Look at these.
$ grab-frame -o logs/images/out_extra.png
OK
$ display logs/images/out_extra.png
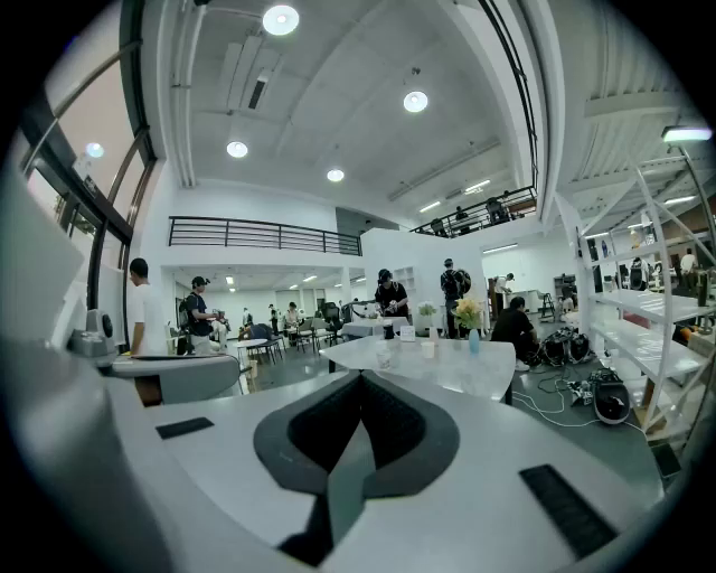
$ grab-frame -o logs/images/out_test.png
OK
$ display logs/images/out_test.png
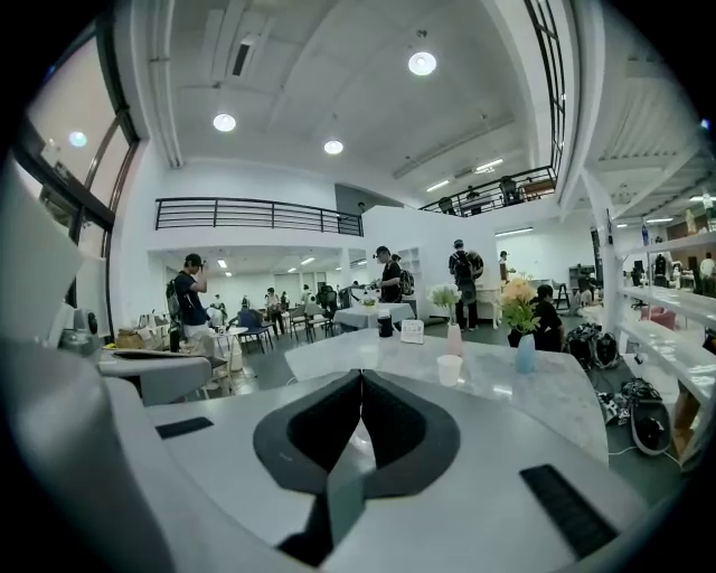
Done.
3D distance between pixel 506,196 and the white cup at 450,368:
5.70 metres
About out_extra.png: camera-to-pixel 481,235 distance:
4.36 metres
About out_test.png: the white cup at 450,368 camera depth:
0.43 metres
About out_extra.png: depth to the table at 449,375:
0.60 metres
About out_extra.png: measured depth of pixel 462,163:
4.80 metres
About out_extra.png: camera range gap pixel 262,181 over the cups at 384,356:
3.36 metres
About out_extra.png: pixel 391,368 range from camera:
0.77 metres
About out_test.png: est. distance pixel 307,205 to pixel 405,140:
3.89 metres
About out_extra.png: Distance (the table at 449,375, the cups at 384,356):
0.31 metres
